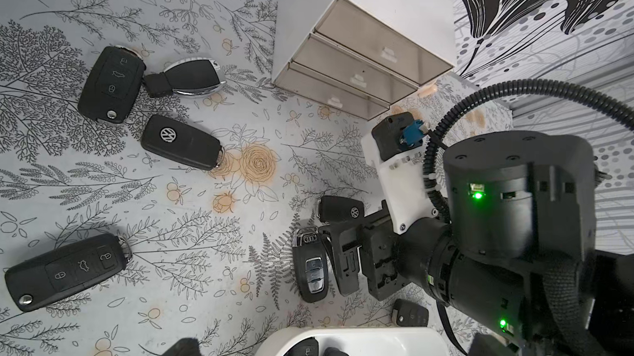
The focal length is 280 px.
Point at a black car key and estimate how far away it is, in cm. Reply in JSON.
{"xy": [53, 276], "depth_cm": 20.0}
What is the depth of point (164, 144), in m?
0.252
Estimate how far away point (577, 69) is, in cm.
61.8
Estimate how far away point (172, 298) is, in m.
0.252
